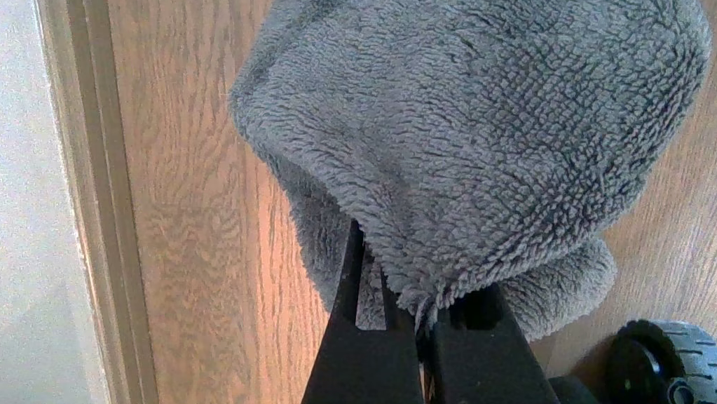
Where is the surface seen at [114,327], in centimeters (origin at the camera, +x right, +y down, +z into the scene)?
(-28.2, 14.6, 52.6)

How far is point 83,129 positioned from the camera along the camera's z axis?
432 mm

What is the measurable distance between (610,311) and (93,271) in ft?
1.944

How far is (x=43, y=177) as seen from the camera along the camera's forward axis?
0.407 meters

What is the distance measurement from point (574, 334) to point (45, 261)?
58.8 centimetres

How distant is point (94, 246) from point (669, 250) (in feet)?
2.062

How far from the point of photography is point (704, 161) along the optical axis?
0.464 meters

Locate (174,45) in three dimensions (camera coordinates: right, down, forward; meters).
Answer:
(-0.175, -0.149, 0.440)

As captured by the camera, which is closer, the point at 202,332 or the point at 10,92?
the point at 10,92

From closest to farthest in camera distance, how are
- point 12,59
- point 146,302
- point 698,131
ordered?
point 12,59
point 698,131
point 146,302

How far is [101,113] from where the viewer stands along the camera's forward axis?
17.60 inches

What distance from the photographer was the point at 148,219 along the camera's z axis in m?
0.517

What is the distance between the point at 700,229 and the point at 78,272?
2.194 ft

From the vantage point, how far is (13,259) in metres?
0.396

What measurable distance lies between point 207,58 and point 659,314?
58.9cm

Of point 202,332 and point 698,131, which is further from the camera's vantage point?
point 202,332

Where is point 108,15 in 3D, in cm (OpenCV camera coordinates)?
(-23.2, -17.3, 42.9)

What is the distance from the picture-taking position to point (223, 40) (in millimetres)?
437

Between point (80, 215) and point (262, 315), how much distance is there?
9.17 inches

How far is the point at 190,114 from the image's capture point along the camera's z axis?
46.6 centimetres

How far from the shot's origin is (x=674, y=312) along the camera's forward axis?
0.540 meters

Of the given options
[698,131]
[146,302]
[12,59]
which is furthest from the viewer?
[146,302]
